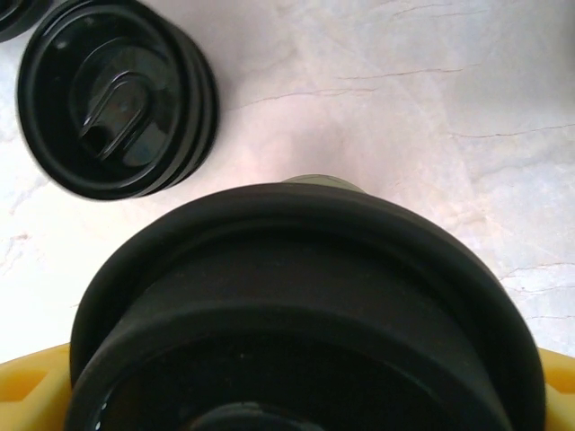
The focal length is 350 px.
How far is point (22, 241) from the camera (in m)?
0.22
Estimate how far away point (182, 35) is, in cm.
15.4
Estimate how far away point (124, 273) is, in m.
0.06
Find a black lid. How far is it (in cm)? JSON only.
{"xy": [305, 305], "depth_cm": 4.4}
